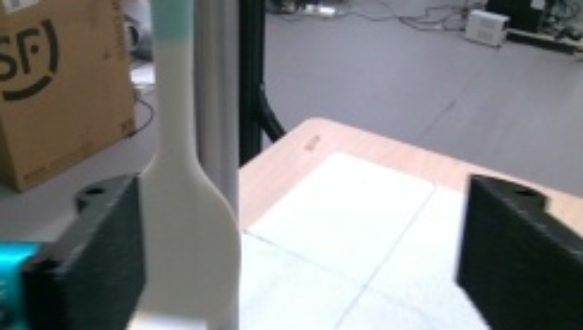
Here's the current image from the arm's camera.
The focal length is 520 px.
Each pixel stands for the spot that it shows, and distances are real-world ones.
Q: How far is it from the point at x=232, y=22 over to the point at x=311, y=3?
A: 3.52 meters.
Q: So is the point at x=63, y=101 further from the camera than 0.91 meters, would you say?
A: Yes.
Q: In the actual world, the point at x=314, y=51 is how far from the point at x=63, y=101?
A: 1.60 meters.
Q: how far between the point at x=581, y=99 and the point at x=39, y=99
A: 2.35 meters.
Q: hey which is further back, the point at x=39, y=99 or the point at x=311, y=3
A: The point at x=311, y=3.
Q: How much deeper does the point at x=452, y=135 sit in the image than the point at x=232, y=22?
A: 1.95 meters.
Q: I'd like the distance from the camera to the point at x=581, y=99.
A: 2.54 meters.
Q: I'd like the distance from the camera to the point at x=314, y=51.
A: 2.90 meters.
